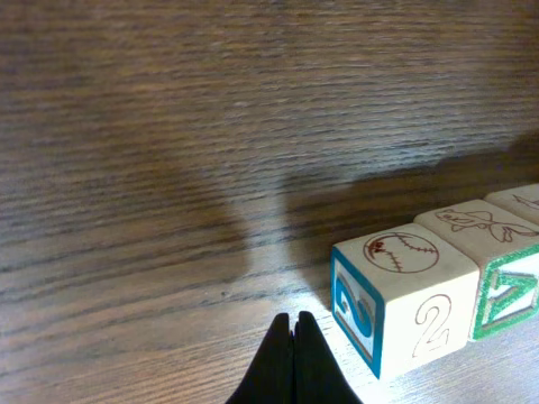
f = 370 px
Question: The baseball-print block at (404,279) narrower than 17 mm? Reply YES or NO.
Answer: NO

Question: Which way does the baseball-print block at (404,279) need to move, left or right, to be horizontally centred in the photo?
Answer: left

